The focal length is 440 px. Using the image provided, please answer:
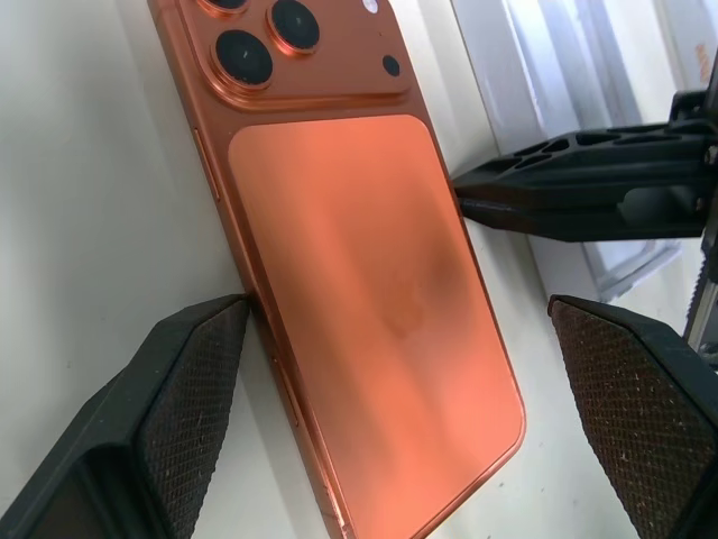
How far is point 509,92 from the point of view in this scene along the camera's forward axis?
0.170 metres

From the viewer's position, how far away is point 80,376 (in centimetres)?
8.6

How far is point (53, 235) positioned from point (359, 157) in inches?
2.70

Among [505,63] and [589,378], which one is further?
[505,63]

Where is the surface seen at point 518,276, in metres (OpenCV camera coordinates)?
(0.063, 0.002, 0.177)

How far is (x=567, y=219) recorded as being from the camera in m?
0.130

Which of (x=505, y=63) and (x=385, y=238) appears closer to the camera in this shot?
(x=385, y=238)

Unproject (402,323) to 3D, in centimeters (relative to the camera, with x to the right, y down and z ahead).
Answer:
(1.0, 1.3, 10.8)

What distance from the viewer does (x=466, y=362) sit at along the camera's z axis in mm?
119

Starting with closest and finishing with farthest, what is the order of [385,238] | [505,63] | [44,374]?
[44,374] < [385,238] < [505,63]

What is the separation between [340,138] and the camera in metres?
0.107

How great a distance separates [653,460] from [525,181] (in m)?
0.085

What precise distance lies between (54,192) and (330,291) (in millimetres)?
60

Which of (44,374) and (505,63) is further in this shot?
(505,63)

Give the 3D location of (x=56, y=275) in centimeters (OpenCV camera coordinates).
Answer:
(-6.0, 0.1, 8.6)

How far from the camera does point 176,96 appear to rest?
0.105 metres

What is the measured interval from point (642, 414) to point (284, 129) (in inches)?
3.43

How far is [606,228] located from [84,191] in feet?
0.444

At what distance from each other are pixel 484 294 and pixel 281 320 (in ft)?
0.215

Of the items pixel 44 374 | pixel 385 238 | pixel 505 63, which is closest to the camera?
pixel 44 374

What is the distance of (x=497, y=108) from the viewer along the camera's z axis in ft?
0.576

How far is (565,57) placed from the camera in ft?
0.690

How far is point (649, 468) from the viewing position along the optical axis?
0.221 feet
